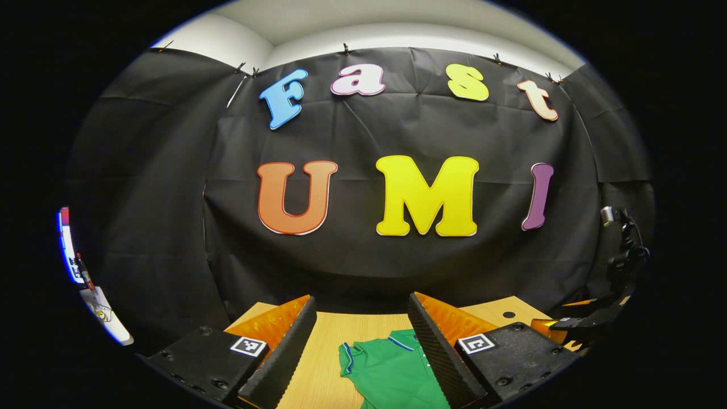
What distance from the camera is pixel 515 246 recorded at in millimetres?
536
